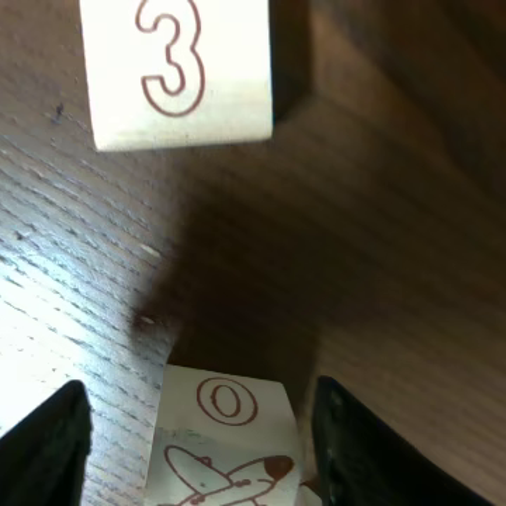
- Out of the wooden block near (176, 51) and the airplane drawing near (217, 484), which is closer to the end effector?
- the airplane drawing
